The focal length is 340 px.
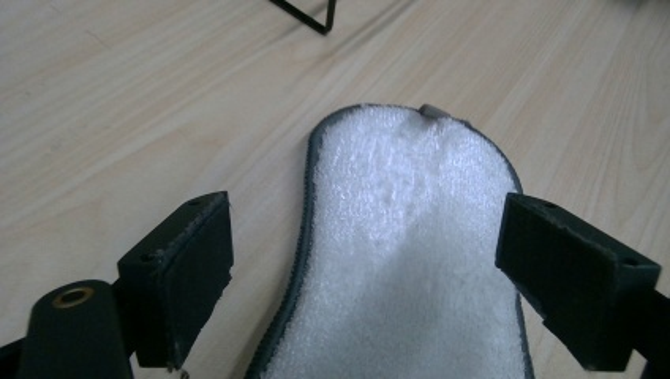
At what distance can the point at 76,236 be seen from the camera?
128 millimetres

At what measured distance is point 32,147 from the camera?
0.464ft

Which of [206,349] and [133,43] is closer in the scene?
[206,349]

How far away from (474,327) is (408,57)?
0.15m

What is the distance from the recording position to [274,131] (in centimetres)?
16.2

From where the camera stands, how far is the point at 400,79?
0.19 m

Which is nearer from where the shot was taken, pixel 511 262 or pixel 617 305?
pixel 617 305

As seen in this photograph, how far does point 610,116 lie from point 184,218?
0.24 meters

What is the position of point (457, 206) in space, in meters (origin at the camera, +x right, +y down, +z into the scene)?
(0.055, 0.007, 0.155)

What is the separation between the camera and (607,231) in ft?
0.54

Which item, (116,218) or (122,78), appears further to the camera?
(122,78)

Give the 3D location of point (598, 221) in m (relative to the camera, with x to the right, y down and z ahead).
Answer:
(0.128, 0.016, 0.165)

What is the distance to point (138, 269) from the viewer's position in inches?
2.39

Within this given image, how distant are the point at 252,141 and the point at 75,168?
72 mm

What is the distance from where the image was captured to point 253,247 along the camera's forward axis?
136mm

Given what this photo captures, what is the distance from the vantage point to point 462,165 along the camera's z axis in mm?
162

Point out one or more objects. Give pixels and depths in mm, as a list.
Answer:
- white fleecy insole (411, 261): 142 mm

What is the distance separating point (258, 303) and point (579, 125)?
19.6cm
